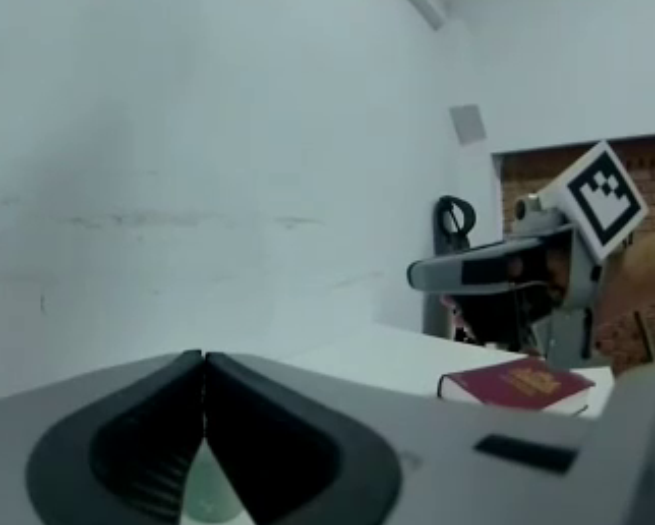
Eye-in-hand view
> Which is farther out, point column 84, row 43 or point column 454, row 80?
point column 454, row 80
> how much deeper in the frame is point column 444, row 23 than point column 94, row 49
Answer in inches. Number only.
49.4
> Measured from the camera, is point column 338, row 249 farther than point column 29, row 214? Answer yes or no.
Yes.
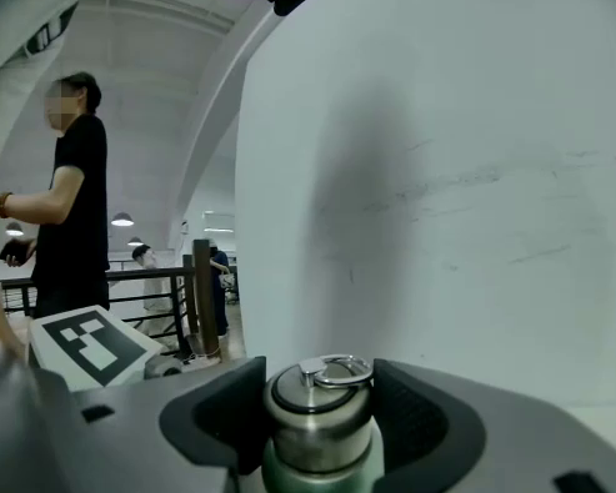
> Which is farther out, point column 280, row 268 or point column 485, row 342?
point column 280, row 268
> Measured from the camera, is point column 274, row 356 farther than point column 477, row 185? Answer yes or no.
Yes.
